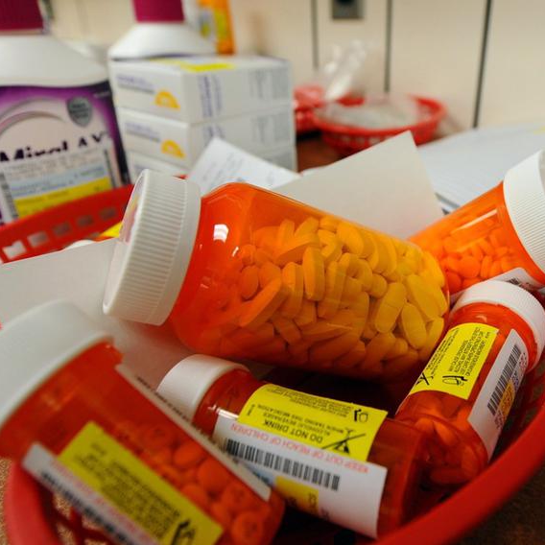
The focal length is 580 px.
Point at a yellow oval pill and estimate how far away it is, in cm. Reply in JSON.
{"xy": [294, 290], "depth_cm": 19.1}
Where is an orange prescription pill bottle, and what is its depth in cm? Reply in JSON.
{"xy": [273, 280], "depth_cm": 19.1}
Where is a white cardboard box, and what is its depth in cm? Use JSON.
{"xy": [201, 85], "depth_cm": 34.2}
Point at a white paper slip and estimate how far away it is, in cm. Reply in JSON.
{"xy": [83, 294], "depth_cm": 20.7}
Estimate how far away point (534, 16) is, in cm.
41.8
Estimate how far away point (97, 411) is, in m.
0.15
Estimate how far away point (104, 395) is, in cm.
15.0
